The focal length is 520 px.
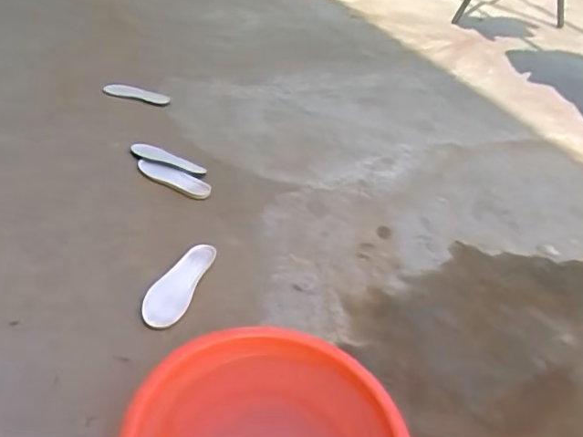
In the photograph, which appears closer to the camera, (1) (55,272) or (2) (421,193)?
(1) (55,272)

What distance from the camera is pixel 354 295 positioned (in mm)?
1039

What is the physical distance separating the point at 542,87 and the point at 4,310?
6.832ft

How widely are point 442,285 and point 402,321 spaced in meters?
0.162

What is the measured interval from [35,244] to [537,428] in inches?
39.37

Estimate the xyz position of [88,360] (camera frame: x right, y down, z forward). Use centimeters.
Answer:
(-34.2, 23.9, 87.0)

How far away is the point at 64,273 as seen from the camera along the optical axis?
1030mm

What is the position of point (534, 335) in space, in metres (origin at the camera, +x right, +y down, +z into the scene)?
(0.461, 0.222, 1.023)

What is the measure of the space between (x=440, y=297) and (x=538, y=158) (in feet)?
2.681

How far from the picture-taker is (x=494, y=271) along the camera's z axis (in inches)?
45.98

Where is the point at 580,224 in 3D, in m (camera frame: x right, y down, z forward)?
(0.745, 0.016, 1.388)

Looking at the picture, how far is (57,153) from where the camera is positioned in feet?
4.820

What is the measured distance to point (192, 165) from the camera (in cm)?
135.2

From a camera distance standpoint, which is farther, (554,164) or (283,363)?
(554,164)

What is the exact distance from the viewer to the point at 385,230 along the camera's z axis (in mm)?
1226

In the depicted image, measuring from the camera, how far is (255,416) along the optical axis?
74.9cm

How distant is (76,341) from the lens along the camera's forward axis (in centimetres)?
89.1

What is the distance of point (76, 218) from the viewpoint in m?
1.226

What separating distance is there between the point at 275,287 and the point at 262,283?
0.029 metres

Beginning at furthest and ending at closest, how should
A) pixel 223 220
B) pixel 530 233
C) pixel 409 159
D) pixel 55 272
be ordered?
1. pixel 409 159
2. pixel 530 233
3. pixel 223 220
4. pixel 55 272

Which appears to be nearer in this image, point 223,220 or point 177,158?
point 223,220

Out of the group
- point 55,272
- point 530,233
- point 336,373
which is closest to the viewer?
point 336,373

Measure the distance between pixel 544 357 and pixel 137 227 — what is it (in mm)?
838
